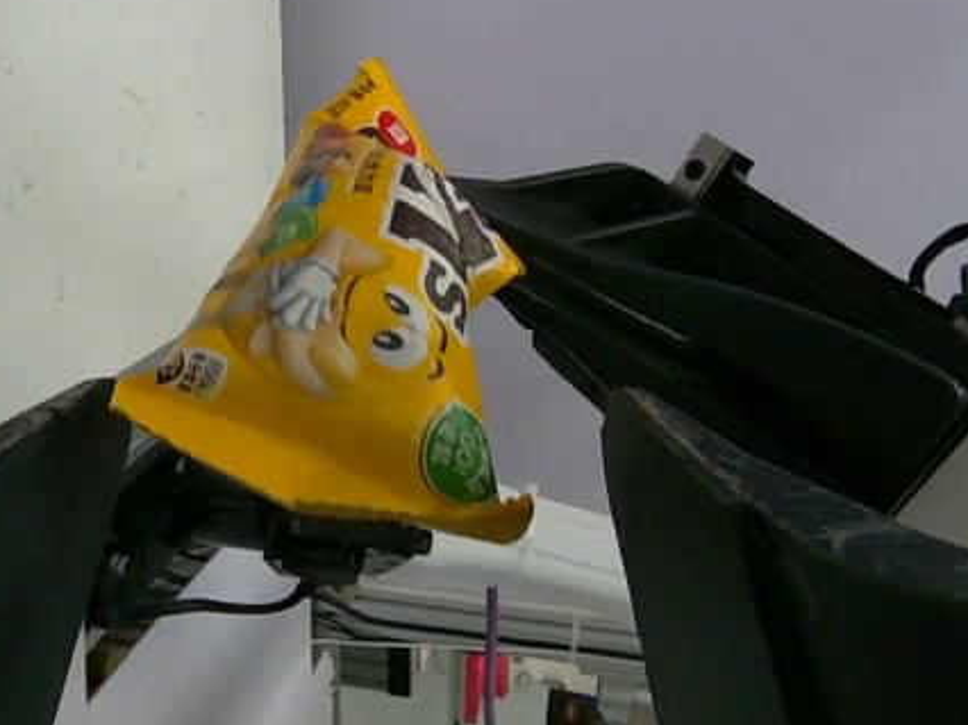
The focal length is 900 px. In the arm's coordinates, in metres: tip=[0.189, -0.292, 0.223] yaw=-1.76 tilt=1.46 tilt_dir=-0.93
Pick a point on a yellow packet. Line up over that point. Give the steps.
Yellow packet: at (321, 378)
Where the gripper would land: (359, 402)
Offset right in the picture ~ -0.021 m
Offset up in the picture ~ 0.007 m
Picture right, in the arm's axes = (cos(yaw), sin(yaw)) = (cos(-1.76), sin(-1.76)) = (-0.188, -0.982)
Picture up, in the arm's axes = (-sin(yaw), cos(yaw)) = (0.982, -0.188)
Move = offset right * picture right + offset up * picture up = -0.021 * (-0.188, -0.982) + 0.007 * (0.982, -0.188) = (0.011, 0.019) m
Goal = tip + move = (0.189, -0.292) + (0.011, 0.019) = (0.200, -0.273) m
Length of the move = sqrt(0.011**2 + 0.019**2) = 0.022 m
Already lined up (within 0.02 m)? 0.022 >= 0.02, so no
